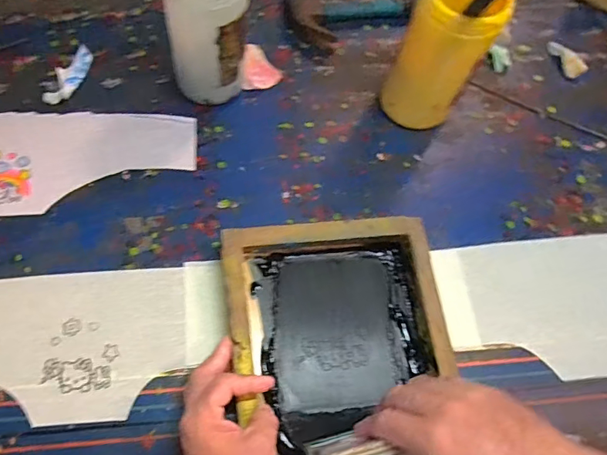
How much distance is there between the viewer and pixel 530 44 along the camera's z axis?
76.3 centimetres

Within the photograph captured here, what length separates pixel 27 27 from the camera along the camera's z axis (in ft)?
2.17

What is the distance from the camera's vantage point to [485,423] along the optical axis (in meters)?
0.34

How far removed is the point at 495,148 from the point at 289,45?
0.32 meters

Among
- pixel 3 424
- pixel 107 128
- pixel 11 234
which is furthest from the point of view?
pixel 107 128

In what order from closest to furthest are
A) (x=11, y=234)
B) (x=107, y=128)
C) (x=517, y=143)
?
(x=11, y=234), (x=107, y=128), (x=517, y=143)

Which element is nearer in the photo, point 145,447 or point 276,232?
point 145,447

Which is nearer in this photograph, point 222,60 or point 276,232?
point 276,232

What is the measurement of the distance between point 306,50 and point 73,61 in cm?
32.9

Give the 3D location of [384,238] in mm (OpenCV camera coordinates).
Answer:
(87, 15, 548)

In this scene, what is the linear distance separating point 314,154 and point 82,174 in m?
0.30

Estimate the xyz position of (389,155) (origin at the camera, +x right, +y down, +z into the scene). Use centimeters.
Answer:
(10.7, -9.1, 64.9)

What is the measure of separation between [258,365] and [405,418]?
0.580 feet

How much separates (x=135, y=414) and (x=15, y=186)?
1.048 ft

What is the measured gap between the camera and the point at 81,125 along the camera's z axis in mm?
588

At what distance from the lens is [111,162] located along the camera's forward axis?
1.886 ft

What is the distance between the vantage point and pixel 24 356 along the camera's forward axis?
0.45 metres

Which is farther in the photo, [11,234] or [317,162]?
[317,162]

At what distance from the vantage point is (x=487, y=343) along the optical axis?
548 mm

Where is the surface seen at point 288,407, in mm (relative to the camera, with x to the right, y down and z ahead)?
(-17, 189, 480)

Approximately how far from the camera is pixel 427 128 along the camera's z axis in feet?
2.19

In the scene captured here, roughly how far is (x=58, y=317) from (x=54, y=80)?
341 millimetres

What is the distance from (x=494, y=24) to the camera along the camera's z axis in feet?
1.75
